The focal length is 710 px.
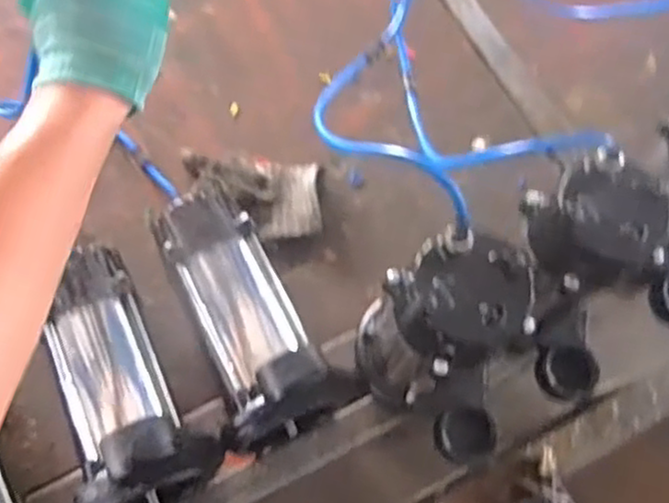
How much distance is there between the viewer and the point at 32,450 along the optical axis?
0.655 meters

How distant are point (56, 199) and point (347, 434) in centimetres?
38.8

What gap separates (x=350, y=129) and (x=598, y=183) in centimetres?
32.7

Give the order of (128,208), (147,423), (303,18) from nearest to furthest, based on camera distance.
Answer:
(147,423), (128,208), (303,18)

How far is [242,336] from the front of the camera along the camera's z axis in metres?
0.637

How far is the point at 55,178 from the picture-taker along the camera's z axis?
0.390 m

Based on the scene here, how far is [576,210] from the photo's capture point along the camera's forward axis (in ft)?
1.677

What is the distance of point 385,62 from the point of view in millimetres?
789

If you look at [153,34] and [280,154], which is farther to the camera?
[280,154]

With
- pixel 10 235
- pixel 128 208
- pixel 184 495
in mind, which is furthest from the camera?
pixel 128 208

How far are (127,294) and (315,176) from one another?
9.19 inches

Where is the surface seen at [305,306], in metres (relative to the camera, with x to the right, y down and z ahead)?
(-0.029, 0.055, 0.716)

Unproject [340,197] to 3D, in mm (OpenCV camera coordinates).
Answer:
(7, -59, 774)

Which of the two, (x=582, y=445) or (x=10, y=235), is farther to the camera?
(x=582, y=445)

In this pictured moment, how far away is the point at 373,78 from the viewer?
0.788 meters

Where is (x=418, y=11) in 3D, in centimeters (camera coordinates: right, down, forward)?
(9.8, -28.1, 83.4)

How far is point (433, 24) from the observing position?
0.824 m

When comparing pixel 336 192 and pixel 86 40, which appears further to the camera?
pixel 336 192

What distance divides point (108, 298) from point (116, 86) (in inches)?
10.68

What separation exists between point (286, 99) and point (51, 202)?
1.544ft

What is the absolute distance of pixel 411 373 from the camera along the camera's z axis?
2.105ft

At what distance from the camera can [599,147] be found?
20.29 inches

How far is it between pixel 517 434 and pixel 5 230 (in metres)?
0.498
